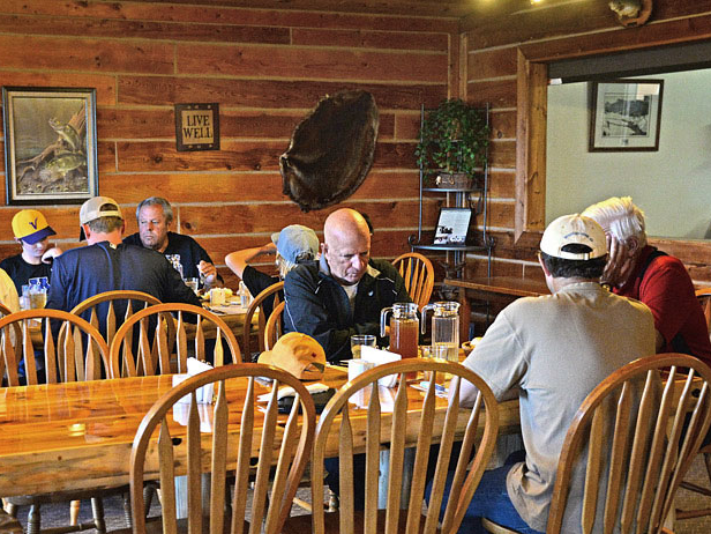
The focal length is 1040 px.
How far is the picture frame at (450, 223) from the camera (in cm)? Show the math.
Opposite edges: (433, 243), (471, 210)
Real span ≈ 34.1 cm
Apparent span = √((471 − 433)² + (243 − 210)²) = 50 px
Distance = focal length × real span / apparent span = 1040 × 34.1 / 50 = 709.3 cm
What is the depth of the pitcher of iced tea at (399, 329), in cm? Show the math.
Opposite edges: (402, 302), (402, 357)
Real span ≈ 17.3 cm
Apparent span = 357 − 302 = 55 px
Distance = focal length × real span / apparent span = 1040 × 17.3 / 55 = 327.1 cm
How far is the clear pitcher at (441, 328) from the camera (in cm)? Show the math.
Opposite edges: (441, 301), (441, 360)
Real span ≈ 18.4 cm
Apparent span = 360 − 301 = 59 px
Distance = focal length × real span / apparent span = 1040 × 18.4 / 59 = 324.3 cm
